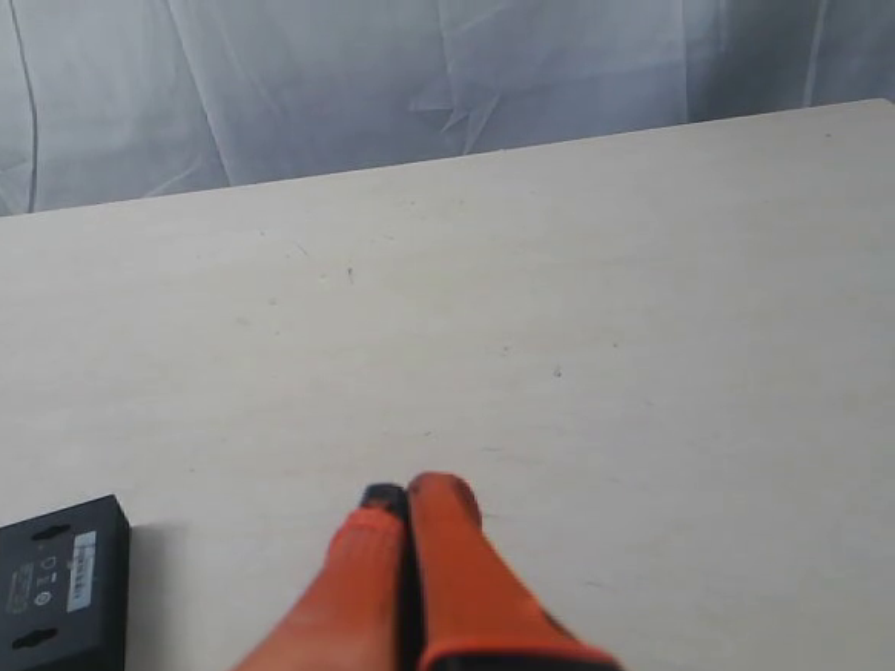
how much distance between gripper fingers and the box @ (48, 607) The gap between the jaw tips and the box is about 0.240 meters.
